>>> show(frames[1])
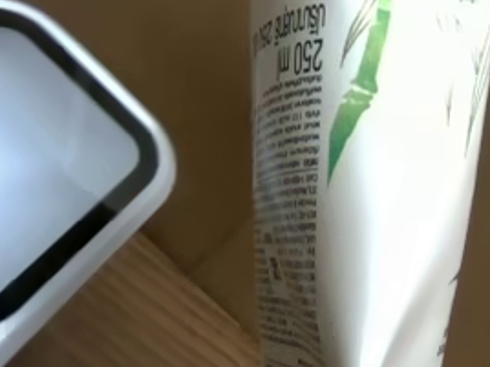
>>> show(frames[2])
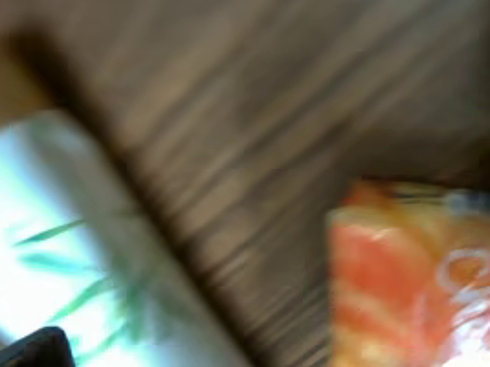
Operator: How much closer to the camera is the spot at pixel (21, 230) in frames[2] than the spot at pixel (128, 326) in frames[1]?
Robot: 4.5 in
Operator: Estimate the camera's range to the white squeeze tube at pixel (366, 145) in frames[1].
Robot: 3.5 in
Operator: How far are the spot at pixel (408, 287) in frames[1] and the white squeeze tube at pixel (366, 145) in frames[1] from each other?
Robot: 0.9 in
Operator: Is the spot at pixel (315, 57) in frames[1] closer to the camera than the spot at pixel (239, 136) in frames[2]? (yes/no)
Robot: yes
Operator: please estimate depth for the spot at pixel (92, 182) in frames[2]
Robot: 6.5 in
